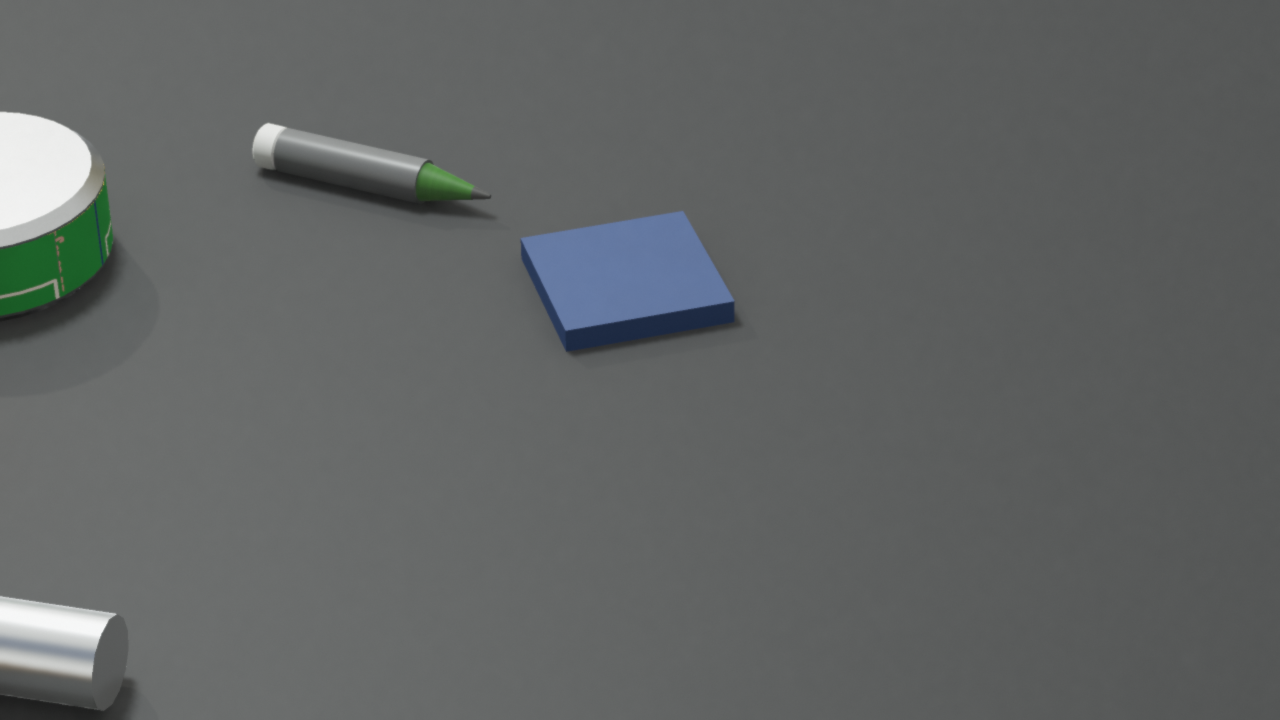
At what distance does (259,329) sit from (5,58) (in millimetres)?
213

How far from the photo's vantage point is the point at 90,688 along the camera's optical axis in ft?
2.77

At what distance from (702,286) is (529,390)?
0.238 ft

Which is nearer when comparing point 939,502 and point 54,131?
point 939,502

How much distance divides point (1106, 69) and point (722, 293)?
21.5cm

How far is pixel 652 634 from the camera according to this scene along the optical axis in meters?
0.89

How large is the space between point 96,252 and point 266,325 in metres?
0.07

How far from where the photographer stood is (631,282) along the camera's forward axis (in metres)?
1.02

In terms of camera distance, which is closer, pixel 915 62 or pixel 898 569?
pixel 898 569

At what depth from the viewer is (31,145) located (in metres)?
1.04

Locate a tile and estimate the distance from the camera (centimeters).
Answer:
(626,281), 101.8 centimeters

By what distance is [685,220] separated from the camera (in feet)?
3.44

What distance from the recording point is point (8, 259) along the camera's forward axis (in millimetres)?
1000

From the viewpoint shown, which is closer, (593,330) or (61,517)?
(61,517)

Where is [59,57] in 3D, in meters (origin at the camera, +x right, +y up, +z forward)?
(-0.218, 0.113, 1.160)

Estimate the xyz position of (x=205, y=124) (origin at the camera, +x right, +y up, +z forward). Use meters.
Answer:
(-0.157, 0.085, 1.119)

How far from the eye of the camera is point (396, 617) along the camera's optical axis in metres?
0.89

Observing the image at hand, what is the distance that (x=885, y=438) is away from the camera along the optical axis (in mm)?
960
